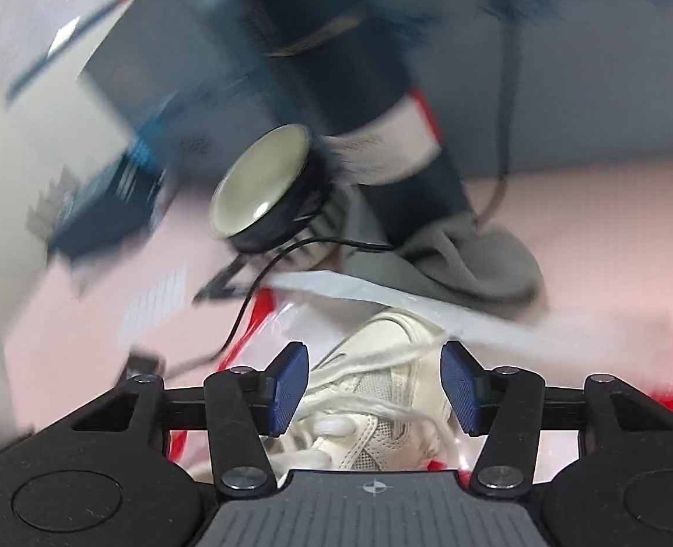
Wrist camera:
I need to know which is nearer the camera, the spot at pixel (227, 148) or the spot at pixel (43, 253).
Answer:
the spot at pixel (227, 148)
What is the true 3D distance from the spot at pixel (297, 216) to the spot at pixel (43, 253) (centimetres)? Spell it out.
Answer:
one hundred ninety-five centimetres
What's the distance from my viewpoint to the spot at pixel (45, 401) (centimetres)? Spell it out.
Answer:
fifty-one centimetres
Would you say the spot at pixel (272, 233) lies more than 20 centimetres from where the camera is? Answer yes or no.
Answer:
yes
